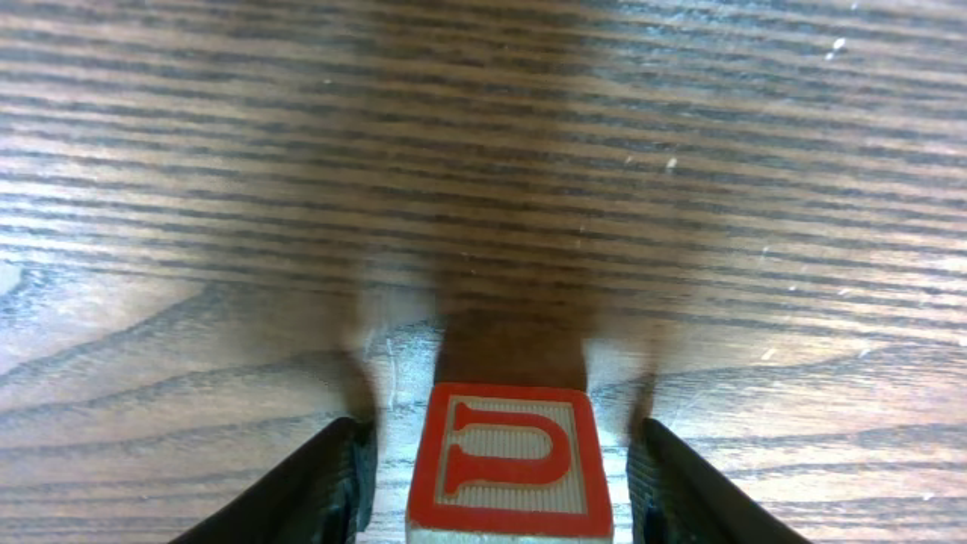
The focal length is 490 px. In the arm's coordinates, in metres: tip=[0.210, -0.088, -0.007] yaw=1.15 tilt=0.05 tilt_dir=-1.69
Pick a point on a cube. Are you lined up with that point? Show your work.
Cube: at (508, 473)
Where the gripper would land: (482, 428)
Error right in the picture ≈ 0.005 m
Error up in the picture ≈ 0.011 m (measured parallel to the ground, though from here the point appears below the landing spot)
Picture right, in the arm's axes = (cos(yaw), sin(yaw)) = (cos(1.15), sin(1.15)) = (0.408, 0.913)
Picture up, in the arm's axes = (-sin(yaw), cos(yaw)) = (-0.913, 0.408)
Move = error right × picture right + error up × picture up = 0.005 × (0.408, 0.913) + 0.011 × (-0.913, 0.408) = (-0.008, 0.009) m
Target = tip + move = (0.210, -0.088) + (-0.008, 0.009) = (0.202, -0.079) m
Distance to move = √((-0.008)² + 0.009²) = 0.012 m
Lined up (within 0.02 m)? 0.012 < 0.02, so yes
